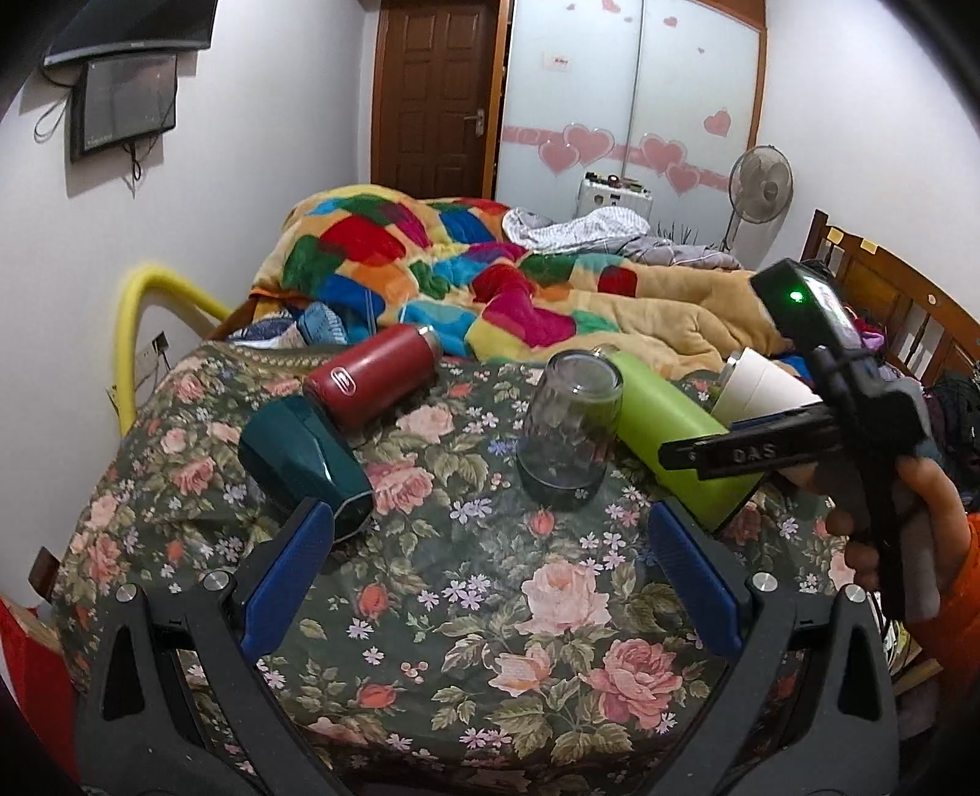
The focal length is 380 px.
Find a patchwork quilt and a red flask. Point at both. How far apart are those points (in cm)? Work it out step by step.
Patchwork quilt: pixel (375, 253), depth ≈ 65.7 cm
Red flask: pixel (369, 377), depth ≈ 28.6 cm
Offset across the image ≈ 28.3 cm
Depth offset = 65.7 - 28.6 = 37.1 cm
Total distance = sqrt(offset across the image^2 + depth offset^2) = sqrt(28.3^2 + 37.1^2) = 46.7 cm
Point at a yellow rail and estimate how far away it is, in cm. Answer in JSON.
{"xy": [188, 291], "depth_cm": 95.7}
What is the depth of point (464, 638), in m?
0.187
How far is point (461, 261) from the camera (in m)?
0.806
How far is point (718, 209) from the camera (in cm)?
177.5
